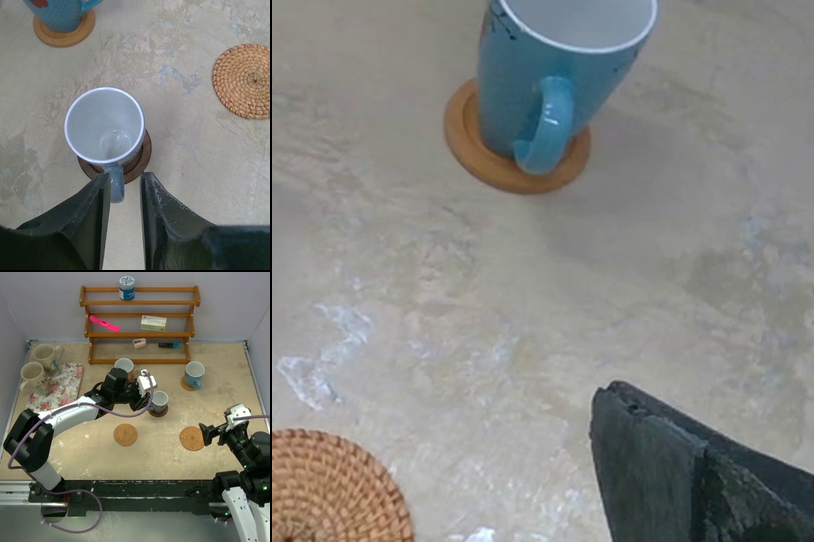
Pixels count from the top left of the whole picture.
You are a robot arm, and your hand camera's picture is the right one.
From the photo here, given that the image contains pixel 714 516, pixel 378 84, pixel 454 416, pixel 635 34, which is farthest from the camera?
pixel 378 84

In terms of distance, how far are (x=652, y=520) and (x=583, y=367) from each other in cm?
31.6

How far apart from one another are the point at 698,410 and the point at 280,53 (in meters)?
0.319

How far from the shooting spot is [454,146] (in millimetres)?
486

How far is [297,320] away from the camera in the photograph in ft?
1.324

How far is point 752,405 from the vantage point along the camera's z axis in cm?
46.0

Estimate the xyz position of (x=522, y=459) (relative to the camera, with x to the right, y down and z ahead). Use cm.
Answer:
(-1.1, 9.2, 40.2)

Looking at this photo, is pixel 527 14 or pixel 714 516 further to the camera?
pixel 527 14

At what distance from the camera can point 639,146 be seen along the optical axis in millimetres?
535

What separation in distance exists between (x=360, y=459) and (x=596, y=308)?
158 mm

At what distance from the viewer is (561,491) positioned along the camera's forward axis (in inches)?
15.75

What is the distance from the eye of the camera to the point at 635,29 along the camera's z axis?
43.7 cm

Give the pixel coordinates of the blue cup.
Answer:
(565, 29)

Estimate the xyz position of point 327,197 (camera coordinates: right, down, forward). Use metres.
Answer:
(-0.120, -0.041, 0.447)

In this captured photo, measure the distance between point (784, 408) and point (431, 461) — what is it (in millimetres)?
193

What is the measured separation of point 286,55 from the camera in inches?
19.38

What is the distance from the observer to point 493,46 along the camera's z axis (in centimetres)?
42.5

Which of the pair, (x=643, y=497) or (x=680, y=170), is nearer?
(x=643, y=497)
